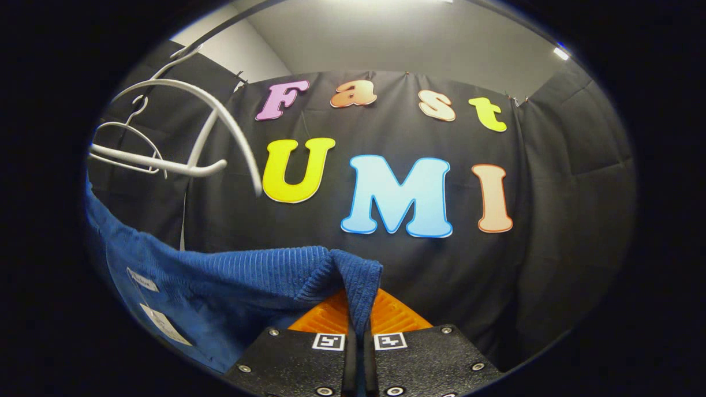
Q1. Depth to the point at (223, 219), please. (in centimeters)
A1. Maybe 65.9 cm.

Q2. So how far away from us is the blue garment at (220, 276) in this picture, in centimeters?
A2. The blue garment at (220, 276) sits about 11.9 cm away.

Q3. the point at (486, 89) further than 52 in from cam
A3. No.

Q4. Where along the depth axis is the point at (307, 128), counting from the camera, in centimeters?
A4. 72.0 cm or so.

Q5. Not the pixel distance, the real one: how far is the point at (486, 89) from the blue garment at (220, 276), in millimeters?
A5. Best guess: 1343 mm.

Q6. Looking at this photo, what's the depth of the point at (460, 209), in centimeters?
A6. Depth: 54.7 cm.

